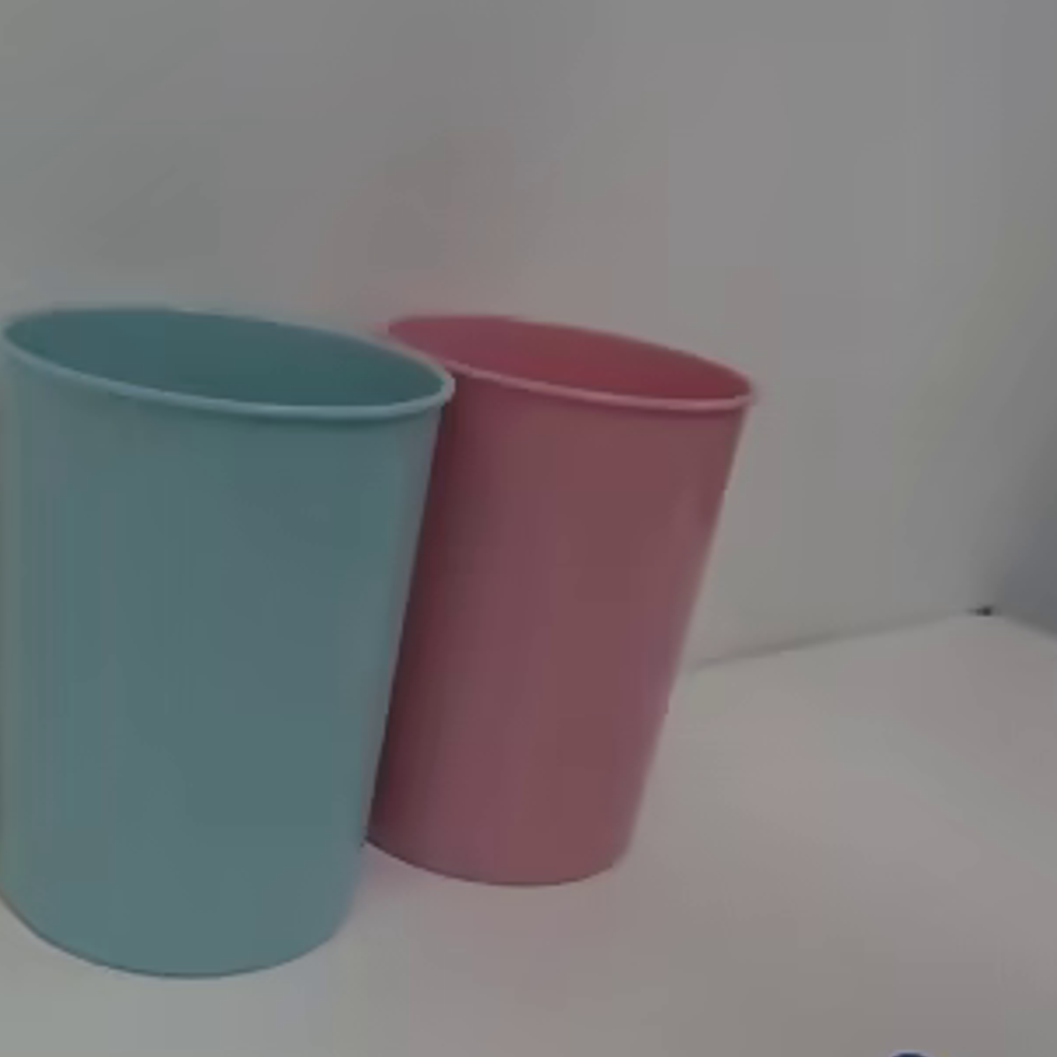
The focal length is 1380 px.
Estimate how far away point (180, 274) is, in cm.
55.9
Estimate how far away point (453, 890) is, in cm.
60.7
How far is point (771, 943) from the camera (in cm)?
59.8
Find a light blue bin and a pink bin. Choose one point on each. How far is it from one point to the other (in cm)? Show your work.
Light blue bin: pixel (204, 586), depth ≈ 45.1 cm
Pink bin: pixel (565, 523), depth ≈ 54.2 cm
Offset across the image ≈ 13.4 cm
Depth offset = 54.2 − 45.1 = 9.1 cm
Total distance = √(offset across the image² + depth offset²) = √(13.4² + 9.1²) = 16.2 cm
